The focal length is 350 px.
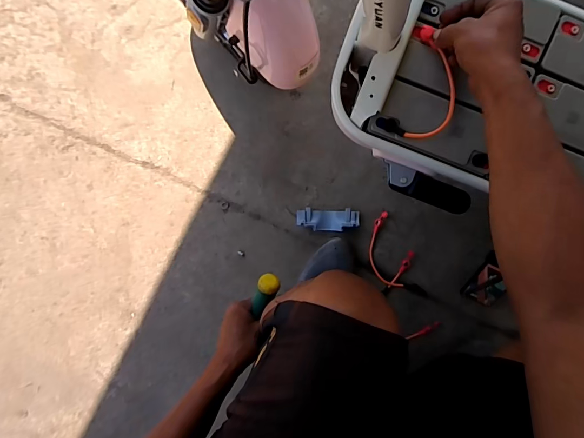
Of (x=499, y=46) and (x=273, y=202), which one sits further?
(x=273, y=202)

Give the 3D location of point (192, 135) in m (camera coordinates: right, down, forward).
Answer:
(-0.201, -0.172, 0.743)

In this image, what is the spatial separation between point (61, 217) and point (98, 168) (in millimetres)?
124

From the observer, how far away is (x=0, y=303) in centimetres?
76.4

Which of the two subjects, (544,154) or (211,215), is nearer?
(544,154)

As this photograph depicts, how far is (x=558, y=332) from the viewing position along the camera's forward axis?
0.833ft

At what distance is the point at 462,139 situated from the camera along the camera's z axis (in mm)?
440

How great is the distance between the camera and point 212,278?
74.1 cm

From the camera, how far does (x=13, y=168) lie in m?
0.762

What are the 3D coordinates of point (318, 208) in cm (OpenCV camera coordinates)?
(5.8, -2.1, 73.4)

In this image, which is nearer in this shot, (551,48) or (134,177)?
(551,48)

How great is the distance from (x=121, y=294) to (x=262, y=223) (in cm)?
32.1

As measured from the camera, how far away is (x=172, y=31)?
732 millimetres

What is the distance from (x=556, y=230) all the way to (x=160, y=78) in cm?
73.9

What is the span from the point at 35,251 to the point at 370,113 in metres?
0.719

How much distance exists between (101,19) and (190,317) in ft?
2.070

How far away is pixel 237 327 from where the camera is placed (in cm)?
49.9

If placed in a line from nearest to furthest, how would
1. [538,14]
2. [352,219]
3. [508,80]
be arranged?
1. [508,80]
2. [538,14]
3. [352,219]

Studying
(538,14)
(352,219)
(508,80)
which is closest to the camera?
(508,80)

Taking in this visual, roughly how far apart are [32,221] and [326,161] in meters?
0.606

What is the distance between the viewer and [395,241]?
71.8 cm

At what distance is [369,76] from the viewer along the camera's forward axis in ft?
1.412

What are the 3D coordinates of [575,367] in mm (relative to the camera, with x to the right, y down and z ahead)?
(207, 109, 232)
